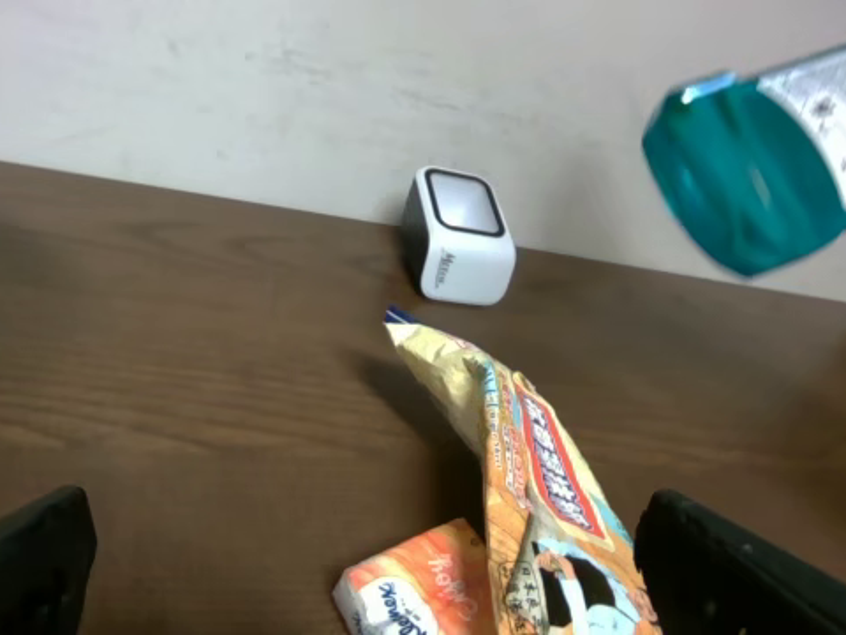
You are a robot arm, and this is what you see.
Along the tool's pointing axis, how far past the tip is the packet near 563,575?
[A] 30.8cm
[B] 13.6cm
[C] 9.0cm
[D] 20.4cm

[C] 9.0cm

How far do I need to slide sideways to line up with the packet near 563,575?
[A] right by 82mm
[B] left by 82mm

[A] right by 82mm

